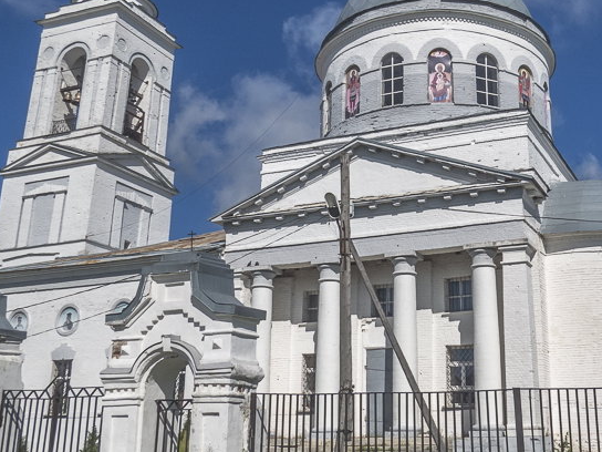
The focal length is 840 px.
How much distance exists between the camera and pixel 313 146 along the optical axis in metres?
25.2

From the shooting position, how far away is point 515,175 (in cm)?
1946

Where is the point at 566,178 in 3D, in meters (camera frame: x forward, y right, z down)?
(26.56, 8.60, -1.51)

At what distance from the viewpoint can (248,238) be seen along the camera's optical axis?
76.0 ft

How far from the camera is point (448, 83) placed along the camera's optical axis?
25374 mm

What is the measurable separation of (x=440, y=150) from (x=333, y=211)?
28.6ft

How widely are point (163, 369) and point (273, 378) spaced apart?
1093cm

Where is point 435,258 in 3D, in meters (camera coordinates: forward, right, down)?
(21.36, 3.44, 0.83)

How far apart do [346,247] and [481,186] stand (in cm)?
643

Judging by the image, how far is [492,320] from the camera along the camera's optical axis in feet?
62.9

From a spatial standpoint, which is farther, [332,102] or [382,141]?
[332,102]

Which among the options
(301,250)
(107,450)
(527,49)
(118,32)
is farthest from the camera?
(118,32)

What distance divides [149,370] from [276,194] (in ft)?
38.9

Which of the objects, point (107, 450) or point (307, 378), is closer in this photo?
point (107, 450)

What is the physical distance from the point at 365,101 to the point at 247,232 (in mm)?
6095

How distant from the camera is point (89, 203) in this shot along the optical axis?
2966 cm

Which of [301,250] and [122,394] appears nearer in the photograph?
[122,394]

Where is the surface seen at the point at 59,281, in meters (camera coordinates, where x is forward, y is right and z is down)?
(28.23, -7.66, 1.74)

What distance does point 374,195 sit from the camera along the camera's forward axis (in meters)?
21.6

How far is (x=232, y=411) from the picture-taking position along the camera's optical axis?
35.8 ft

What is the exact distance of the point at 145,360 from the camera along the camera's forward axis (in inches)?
453

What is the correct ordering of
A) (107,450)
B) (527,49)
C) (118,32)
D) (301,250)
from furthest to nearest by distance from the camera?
(118,32)
(527,49)
(301,250)
(107,450)

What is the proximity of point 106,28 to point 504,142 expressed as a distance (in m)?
16.4
